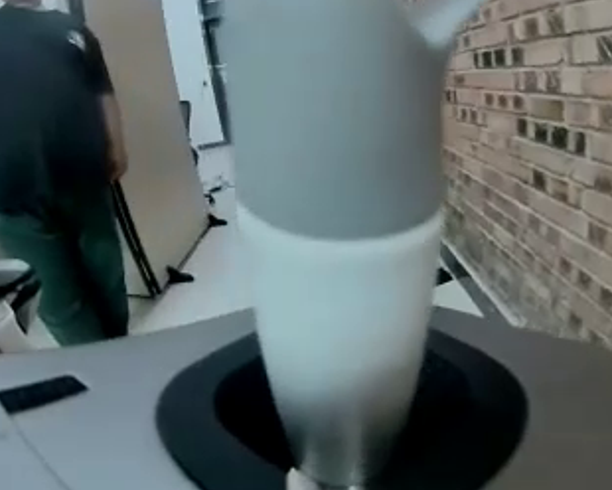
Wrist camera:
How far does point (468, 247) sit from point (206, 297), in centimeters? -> 127.6
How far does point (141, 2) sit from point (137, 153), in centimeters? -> 96.0
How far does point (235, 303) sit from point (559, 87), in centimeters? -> 151.7
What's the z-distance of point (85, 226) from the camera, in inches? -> 36.7
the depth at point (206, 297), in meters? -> 1.601
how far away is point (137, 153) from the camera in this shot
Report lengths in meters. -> 1.476
